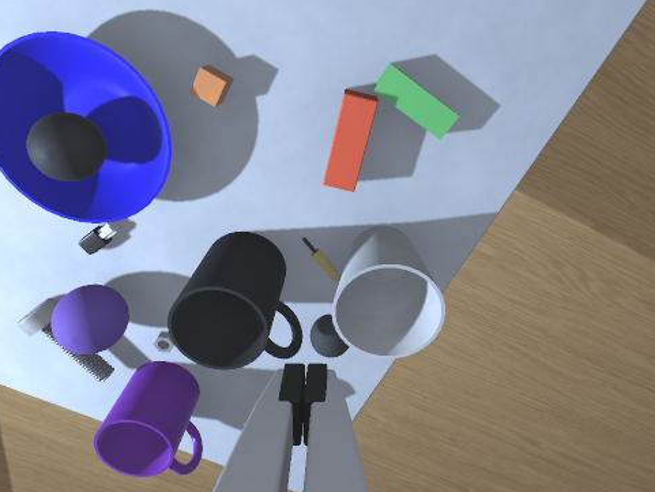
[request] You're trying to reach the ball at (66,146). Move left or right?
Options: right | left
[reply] left
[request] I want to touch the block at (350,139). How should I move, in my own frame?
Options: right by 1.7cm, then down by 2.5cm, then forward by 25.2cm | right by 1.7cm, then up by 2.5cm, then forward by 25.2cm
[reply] right by 1.7cm, then up by 2.5cm, then forward by 25.2cm
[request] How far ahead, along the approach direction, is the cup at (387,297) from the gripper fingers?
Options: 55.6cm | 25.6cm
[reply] 25.6cm
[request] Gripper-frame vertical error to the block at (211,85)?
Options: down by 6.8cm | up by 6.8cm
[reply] up by 6.8cm
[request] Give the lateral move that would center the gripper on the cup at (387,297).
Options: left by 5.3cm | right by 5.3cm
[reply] right by 5.3cm
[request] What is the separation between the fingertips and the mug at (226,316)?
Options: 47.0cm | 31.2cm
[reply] 31.2cm
